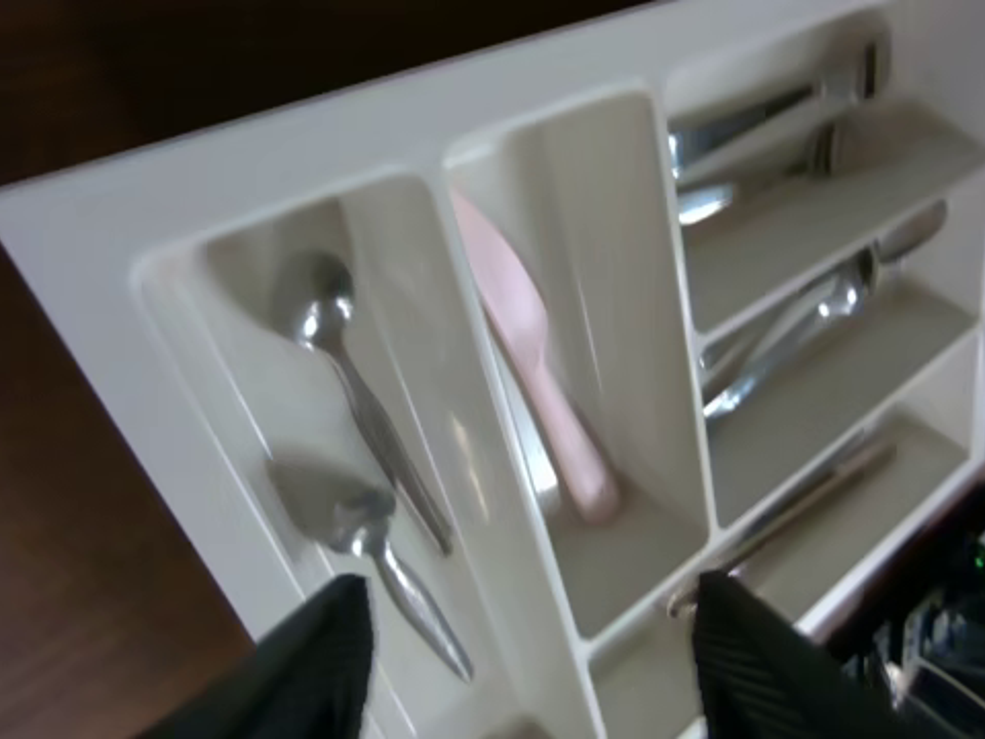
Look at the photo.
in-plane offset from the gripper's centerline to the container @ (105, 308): left: 9 cm, up: 2 cm
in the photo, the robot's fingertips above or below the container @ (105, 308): below
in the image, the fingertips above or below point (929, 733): above
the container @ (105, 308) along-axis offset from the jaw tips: 6 cm
